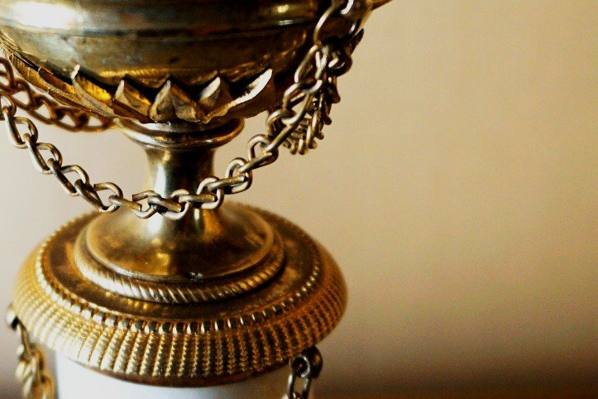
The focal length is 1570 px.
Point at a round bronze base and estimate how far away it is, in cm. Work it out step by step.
Pixel: (185, 325)
Endpoints: (16, 313), (341, 313)
Size in pixels = 341 - 16 = 325 px
Real size ≈ 4.6 cm
Depth = focal length * real size / size in pixels = 1570 * 4.6 / 325 = 22.2 cm
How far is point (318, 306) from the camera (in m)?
0.227
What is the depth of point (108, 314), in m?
0.221
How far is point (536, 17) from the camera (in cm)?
28.9
